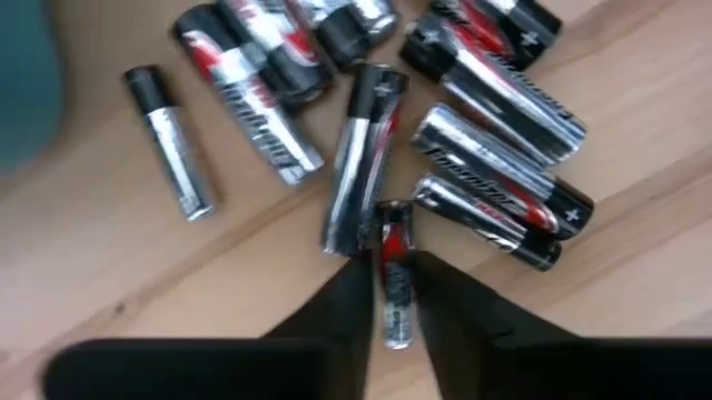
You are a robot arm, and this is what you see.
Question: I'd like to know which is nearer the camera: pixel (447, 272) or pixel (246, 258).
Answer: Pixel (447, 272) is closer to the camera.

Question: I'd like the distance from the camera to pixel (551, 215). (in metres)
Answer: The depth is 0.091 metres.

Question: Pixel (606, 26) — depth, in metres?
Answer: Depth: 0.091 metres.

Question: Looking at this photo, what's the depth of pixel (310, 251), in metres?
Answer: 0.112 metres from the camera.

Question: How far from pixel (551, 215) is pixel (606, 26), in metres?
Answer: Around 0.050 metres, point to point.

Question: From where this photo was taken, how far away is pixel (248, 171), in metres?
Answer: I'd estimate 0.107 metres.

